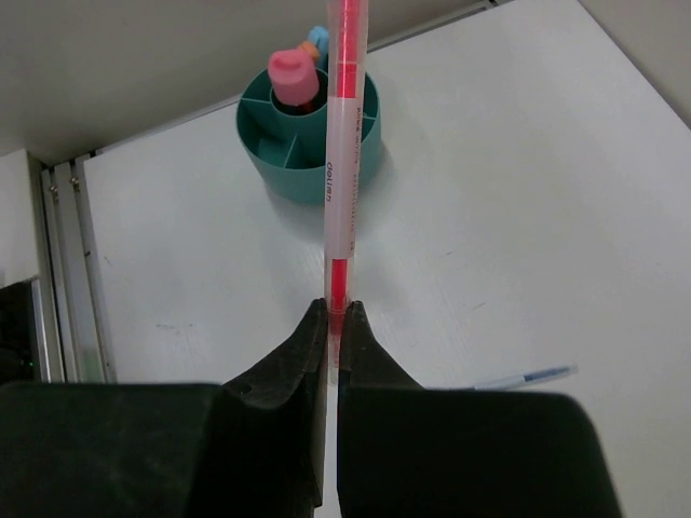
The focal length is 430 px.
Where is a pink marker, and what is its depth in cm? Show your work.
Pixel: (294, 78)
Edges: (286, 50), (300, 106)
Apparent size = sqrt((300 - 286)^2 + (106 - 50)^2) = 58 px
True size ≈ 4.9 cm
Depth = focal length * true size / apparent size = 430 * 4.9 / 58 = 36.3 cm
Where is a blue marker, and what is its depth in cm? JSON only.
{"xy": [547, 375], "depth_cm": 40.4}
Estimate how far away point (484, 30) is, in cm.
56.9
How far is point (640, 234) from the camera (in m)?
0.444
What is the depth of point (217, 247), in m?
0.487
